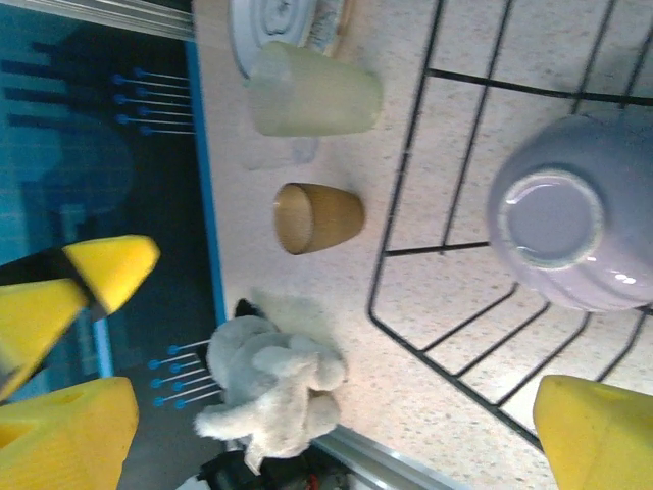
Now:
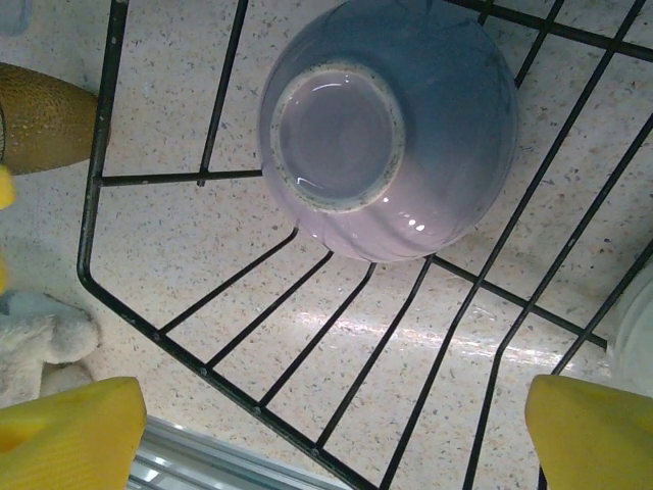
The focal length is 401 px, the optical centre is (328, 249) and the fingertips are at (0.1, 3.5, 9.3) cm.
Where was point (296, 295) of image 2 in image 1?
[515, 344]
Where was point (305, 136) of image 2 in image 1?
[524, 218]
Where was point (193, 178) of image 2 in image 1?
[434, 250]
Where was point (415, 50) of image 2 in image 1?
[609, 153]
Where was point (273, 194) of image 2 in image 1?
[499, 259]
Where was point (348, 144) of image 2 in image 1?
[558, 223]
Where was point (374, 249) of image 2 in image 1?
[587, 299]
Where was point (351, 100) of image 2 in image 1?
[559, 194]
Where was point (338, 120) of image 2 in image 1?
[549, 207]
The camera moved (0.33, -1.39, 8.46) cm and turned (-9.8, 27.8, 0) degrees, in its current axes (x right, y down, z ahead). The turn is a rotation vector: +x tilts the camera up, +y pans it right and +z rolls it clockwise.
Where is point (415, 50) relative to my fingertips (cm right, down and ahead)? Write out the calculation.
In image 1: (609, 153)
Lens distortion: small
With the camera's turn undone = (609, 153) rotated by (9.8, -27.8, 0) degrees = (385, 101)
Shift in y = 101 - 50 = 51 px
Pixels from centre = 101 - 249 = -148 px
Depth = (focal length × move down - pixels from centre × move ahead) / shift = (401 × (-1.39) - (-148) × 8.46) / 51 = (-557.39 - (-1252.08)) / 51 = 694.69 / 51 = 13.6 cm
Right of the camera = (x - centre x) × depth / focal length = (415 - 328) × 13.6 / 401 = 3.0 cm
Down from the camera = (y - centre y) × depth / focal length = (50 - 249) × 13.6 / 401 = -6.7 cm
Offset = (right, down, depth) - fingertips = (3.0, -6.7, 13.6) - (0.1, 3.5, 9.3) = (2.9, -10.2, 4.3) cm
Would the fingertips close on that exact spot? no
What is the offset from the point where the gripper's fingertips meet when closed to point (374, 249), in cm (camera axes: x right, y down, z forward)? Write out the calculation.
In image 1: (587, 299)
Lens distortion: small
With the camera's turn undone = (587, 299) rotated by (9.8, -27.8, 0) degrees = (362, 226)
Shift in y = 226 - 249 = -23 px
Pixels from centre = 226 - 249 = -23 px
Depth = (focal length × move down - pixels from centre × move ahead) / shift = (401 × (-1.39) - (-23) × 8.46) / (-23) = (-557.39 - (-194.58)) / (-23) = -362.81 / (-23) = 15.8 cm
Right of the camera = (x - centre x) × depth / focal length = (374 - 328) × 15.8 / 401 = 1.8 cm
Down from the camera = (y - centre y) × depth / focal length = (249 - 249) × 15.8 / 401 = 0.0 cm
Offset = (right, down, depth) - fingertips = (1.8, 0.0, 15.8) - (0.1, 3.5, 9.3) = (1.7, -3.5, 6.5) cm
Would the fingertips close on that exact spot? no
